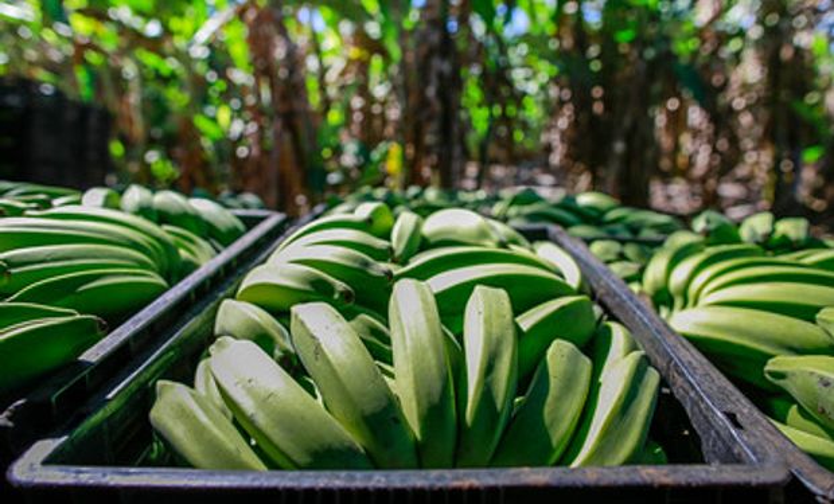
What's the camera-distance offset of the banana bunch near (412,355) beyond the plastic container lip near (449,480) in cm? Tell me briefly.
Approximately 8.1 cm.
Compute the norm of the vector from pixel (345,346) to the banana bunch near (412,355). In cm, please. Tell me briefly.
Approximately 3.5 cm.
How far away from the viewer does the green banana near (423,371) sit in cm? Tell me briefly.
Looks like 41.6 cm.
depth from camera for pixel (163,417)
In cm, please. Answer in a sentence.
Pixel (163,417) sits about 40.5 cm away.
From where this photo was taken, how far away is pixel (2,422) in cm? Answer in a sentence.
It's about 37.9 cm away.
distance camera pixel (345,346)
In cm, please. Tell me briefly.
42.6 cm from the camera.
